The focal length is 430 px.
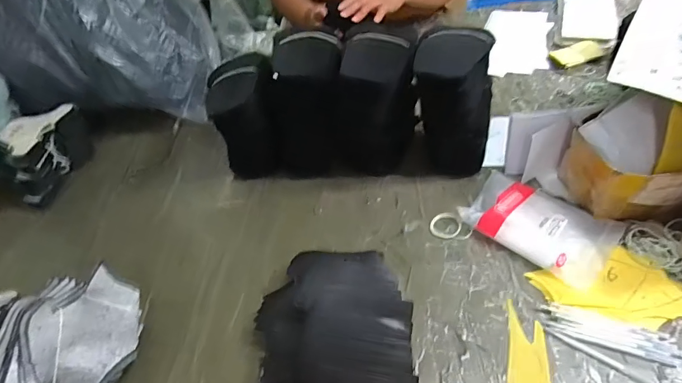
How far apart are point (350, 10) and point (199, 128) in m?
0.374

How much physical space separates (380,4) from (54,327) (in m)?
0.757

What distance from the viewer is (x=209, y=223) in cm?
61.5

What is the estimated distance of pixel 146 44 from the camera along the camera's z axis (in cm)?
71.0

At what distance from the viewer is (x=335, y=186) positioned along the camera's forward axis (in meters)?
0.642

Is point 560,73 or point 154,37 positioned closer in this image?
point 154,37

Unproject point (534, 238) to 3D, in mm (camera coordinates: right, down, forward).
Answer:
(234, 56, 514)

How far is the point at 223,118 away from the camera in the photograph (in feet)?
1.975

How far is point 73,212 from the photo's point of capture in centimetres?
64.0

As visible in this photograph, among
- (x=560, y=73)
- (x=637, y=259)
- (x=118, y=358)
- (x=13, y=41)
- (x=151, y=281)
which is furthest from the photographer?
(x=560, y=73)

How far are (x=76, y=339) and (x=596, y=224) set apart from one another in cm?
59.7

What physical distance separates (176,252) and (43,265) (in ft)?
0.555

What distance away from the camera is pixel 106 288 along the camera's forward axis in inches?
17.93

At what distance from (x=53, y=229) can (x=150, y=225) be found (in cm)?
14.0

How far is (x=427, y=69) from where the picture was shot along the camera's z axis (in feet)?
1.839

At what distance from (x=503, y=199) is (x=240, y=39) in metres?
0.762

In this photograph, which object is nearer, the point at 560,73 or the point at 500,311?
the point at 500,311

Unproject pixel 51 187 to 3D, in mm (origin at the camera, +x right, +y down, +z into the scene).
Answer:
(-454, -6, 667)

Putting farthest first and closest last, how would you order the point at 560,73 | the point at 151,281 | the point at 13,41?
the point at 560,73, the point at 13,41, the point at 151,281

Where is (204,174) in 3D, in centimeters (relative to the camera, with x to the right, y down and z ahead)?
(-22.2, -2.8, 69.4)

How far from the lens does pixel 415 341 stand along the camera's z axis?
45.2 cm

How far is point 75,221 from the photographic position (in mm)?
626

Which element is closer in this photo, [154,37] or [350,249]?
[350,249]
